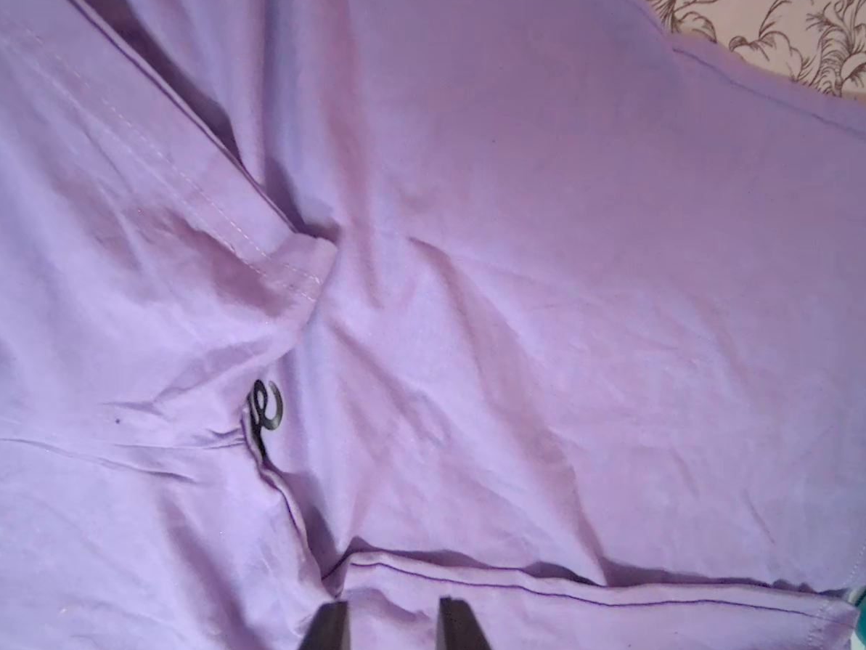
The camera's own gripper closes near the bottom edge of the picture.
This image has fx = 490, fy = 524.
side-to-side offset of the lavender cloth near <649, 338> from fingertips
11.9 cm right.
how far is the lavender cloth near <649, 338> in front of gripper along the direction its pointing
14.8 cm.
